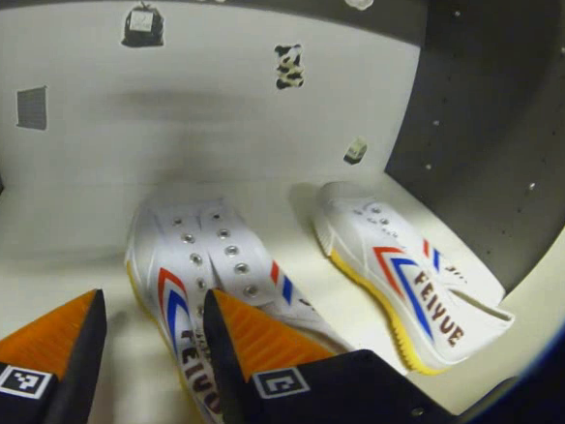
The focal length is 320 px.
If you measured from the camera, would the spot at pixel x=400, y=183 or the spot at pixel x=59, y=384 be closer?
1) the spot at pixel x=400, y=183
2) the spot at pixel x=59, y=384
2
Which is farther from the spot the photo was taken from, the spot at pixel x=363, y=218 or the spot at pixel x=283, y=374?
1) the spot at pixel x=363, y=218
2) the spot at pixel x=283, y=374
1
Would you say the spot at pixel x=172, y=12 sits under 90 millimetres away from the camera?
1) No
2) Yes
1
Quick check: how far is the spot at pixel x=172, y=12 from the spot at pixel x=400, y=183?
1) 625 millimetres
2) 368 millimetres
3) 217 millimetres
2
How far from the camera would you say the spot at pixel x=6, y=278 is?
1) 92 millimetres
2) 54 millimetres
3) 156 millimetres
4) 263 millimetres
3
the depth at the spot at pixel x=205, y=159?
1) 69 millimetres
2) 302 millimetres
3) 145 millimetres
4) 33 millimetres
2
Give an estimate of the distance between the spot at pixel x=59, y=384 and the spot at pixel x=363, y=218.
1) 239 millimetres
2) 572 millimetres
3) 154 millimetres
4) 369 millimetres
1
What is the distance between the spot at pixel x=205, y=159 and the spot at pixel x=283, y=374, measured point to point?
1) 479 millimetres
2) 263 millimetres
2
